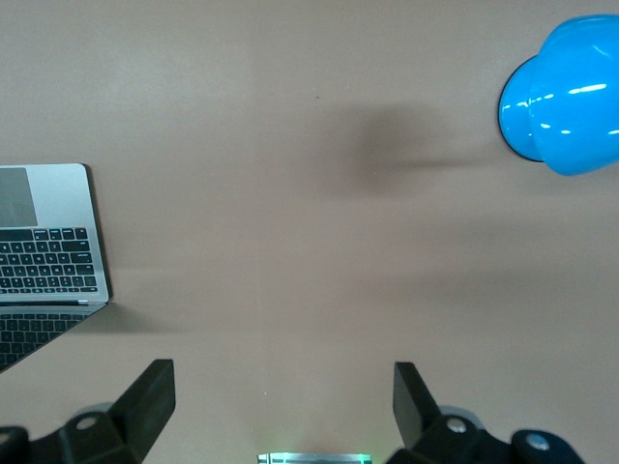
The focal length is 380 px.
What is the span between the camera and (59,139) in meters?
0.52

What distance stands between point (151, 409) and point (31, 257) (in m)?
0.56

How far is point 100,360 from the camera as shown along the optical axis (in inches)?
23.78

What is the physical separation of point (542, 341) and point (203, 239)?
544mm

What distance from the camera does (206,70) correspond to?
0.49 metres

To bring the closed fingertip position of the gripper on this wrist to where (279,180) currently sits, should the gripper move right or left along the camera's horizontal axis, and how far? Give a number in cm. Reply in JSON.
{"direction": "left", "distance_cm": 3.5}

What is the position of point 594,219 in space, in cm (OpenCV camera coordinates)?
(40.5, -2.0, 53.1)

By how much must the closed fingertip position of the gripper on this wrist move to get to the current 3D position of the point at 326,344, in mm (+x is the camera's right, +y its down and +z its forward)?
(34, 115, 424)

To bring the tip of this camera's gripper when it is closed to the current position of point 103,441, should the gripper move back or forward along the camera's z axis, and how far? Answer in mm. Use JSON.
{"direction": "back", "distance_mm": 67}

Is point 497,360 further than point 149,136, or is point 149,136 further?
point 497,360

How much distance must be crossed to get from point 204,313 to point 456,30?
53.1 cm

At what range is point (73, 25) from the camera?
483 mm

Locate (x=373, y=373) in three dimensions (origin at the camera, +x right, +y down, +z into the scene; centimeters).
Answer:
(9.9, 22.5, 59.9)

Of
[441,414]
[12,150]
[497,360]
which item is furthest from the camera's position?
[497,360]

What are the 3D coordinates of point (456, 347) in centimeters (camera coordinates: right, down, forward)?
(22.6, 17.9, 58.5)

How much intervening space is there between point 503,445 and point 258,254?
471mm

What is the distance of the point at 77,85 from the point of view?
0.50m

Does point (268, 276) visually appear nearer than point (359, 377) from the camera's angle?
Yes

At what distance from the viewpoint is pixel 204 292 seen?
0.57 m

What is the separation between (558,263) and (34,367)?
0.84 meters

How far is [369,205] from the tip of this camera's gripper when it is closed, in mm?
393

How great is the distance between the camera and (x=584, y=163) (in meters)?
0.28

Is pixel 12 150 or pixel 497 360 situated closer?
pixel 12 150

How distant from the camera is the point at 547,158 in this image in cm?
29.2

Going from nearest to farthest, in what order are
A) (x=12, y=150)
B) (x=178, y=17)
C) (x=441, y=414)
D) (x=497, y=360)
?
(x=441, y=414), (x=178, y=17), (x=12, y=150), (x=497, y=360)

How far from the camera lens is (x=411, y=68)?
48.7 cm

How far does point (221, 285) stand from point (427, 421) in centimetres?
48.7
